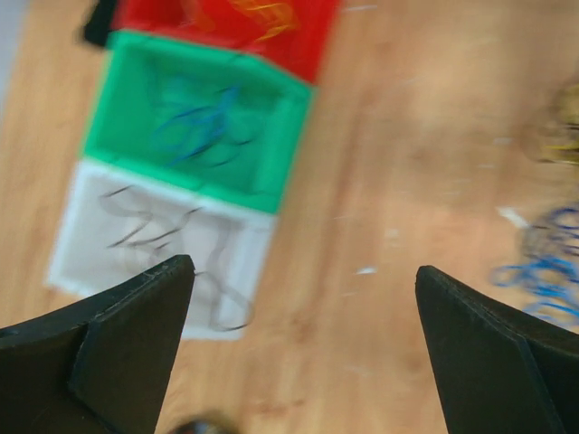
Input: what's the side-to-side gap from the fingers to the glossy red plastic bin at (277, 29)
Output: 3.2 cm left.
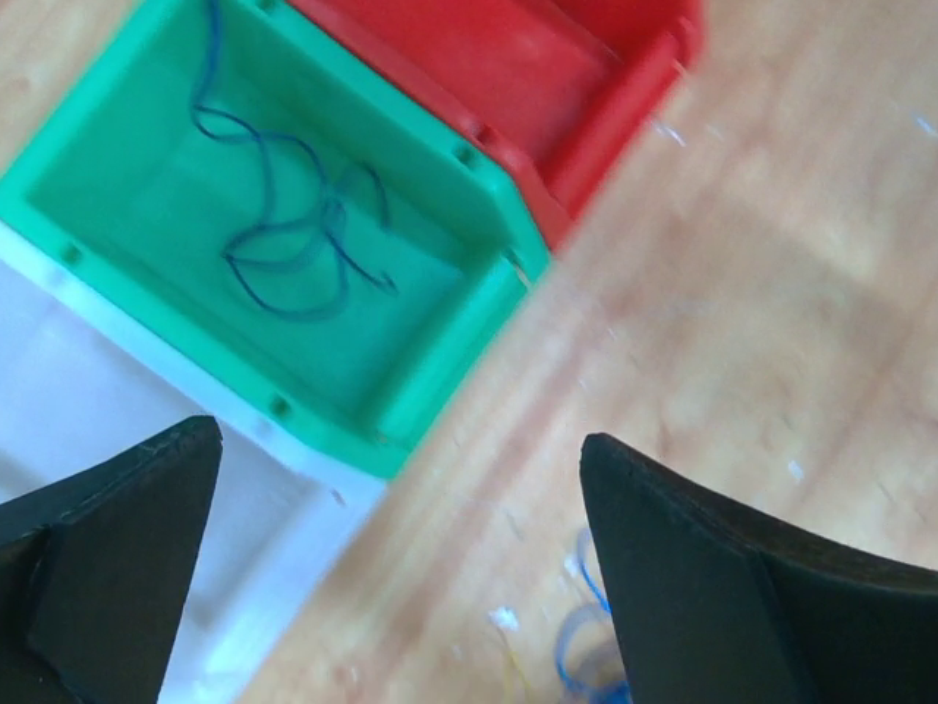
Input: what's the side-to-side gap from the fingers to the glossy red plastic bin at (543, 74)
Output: 6.5 cm right.
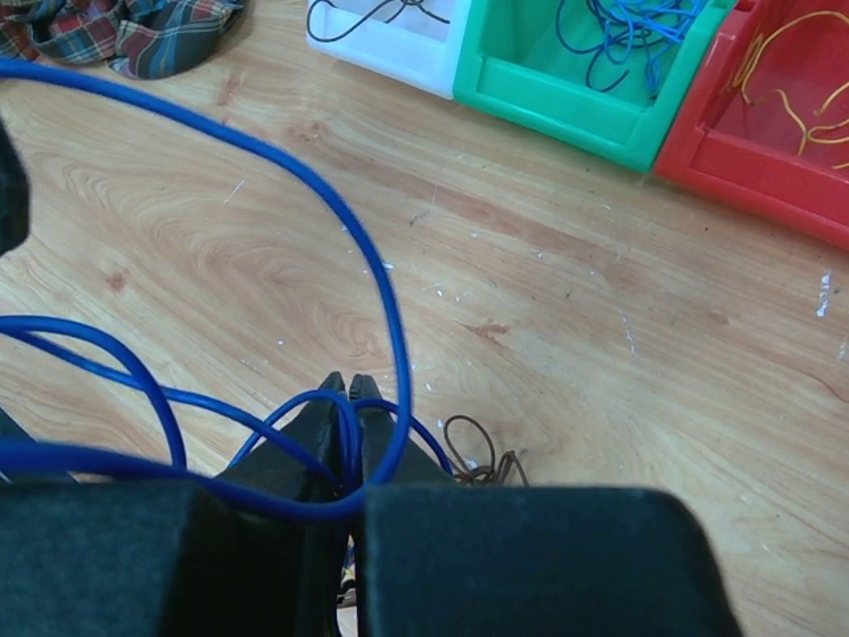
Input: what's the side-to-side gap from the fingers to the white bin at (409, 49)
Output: 2.6 cm right.
